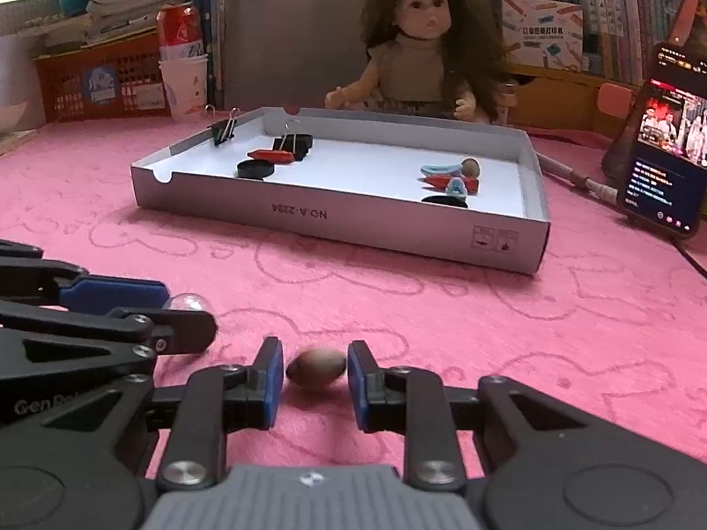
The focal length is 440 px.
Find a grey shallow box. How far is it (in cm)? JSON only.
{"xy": [340, 217], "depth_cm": 26.6}
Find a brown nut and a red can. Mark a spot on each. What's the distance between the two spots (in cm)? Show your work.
Brown nut: pixel (315, 366), depth ≈ 15.6 cm
Red can: pixel (179, 34), depth ≈ 55.5 cm
Offset in the image plane ≈ 39.9 cm
Depth offset = 55.5 − 15.6 = 39.9 cm
Distance = √(offset in the image plane² + depth offset²) = √(39.9² + 39.9²) = 56.4 cm
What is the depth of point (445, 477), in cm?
5.6
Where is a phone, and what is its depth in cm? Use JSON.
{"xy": [675, 144], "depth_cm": 25.8}
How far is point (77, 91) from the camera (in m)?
0.736
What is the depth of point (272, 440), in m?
0.150
